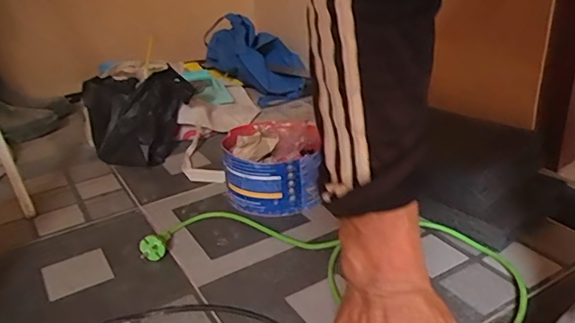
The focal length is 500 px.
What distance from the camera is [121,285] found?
696 mm

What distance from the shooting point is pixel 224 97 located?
1238mm

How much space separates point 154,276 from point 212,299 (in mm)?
98

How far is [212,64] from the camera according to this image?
1385mm

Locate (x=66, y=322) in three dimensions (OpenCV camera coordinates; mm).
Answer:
(-278, 204, 629)

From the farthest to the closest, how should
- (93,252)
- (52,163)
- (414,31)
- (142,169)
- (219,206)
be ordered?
(52,163), (142,169), (219,206), (93,252), (414,31)

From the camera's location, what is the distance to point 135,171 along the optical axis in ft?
3.295

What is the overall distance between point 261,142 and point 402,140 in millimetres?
498

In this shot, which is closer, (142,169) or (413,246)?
(413,246)

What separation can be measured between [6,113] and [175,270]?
2.663 ft

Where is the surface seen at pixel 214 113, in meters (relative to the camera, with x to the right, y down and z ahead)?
(-0.168, -0.111, 1.150)

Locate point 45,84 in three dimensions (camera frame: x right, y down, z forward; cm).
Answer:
(-67.2, -21.5, 138.7)

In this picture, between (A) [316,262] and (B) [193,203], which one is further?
(B) [193,203]

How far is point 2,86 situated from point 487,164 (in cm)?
116.5

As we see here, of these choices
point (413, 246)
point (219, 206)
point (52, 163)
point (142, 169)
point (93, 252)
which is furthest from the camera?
point (52, 163)

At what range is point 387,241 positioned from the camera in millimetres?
343

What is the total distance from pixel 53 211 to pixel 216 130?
38.4 centimetres

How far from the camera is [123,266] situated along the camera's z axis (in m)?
0.730

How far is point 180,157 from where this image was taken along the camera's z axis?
104.2 centimetres

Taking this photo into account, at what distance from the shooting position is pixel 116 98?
3.431 ft

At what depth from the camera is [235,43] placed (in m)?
1.327

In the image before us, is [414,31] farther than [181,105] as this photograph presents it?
No

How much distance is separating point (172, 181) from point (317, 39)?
70.1 cm
